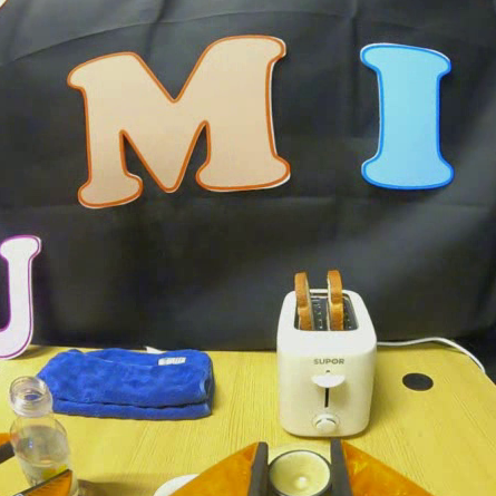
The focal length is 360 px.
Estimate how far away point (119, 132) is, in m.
0.509
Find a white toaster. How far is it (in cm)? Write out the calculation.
Location: (322, 356)
Opposite edges: (278, 363), (373, 363)
Size in pixels = 373 - 278 = 95 px
Physical size ≈ 11.4 cm
Depth = focal length × physical size / size in pixels = 360 × 11.4 / 95 = 43.2 cm
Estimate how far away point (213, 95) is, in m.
0.498
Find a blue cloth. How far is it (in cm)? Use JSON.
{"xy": [124, 383], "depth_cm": 53.1}
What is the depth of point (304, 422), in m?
0.443
